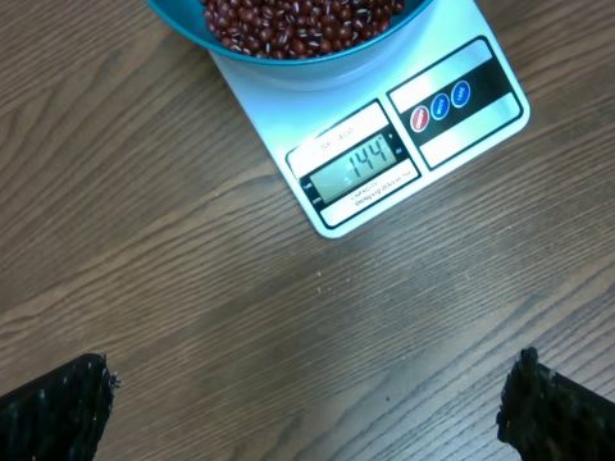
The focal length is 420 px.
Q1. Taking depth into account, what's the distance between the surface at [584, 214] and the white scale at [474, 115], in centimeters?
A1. ~9.9cm

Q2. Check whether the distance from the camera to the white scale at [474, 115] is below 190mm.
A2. No.

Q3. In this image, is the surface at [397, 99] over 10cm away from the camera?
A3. Yes.

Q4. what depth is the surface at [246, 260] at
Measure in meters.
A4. 0.284m, roughly.

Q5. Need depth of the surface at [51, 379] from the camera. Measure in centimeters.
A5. It's roughly 7.7cm from the lens.

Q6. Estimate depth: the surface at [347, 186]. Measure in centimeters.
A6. That's 26.0cm.

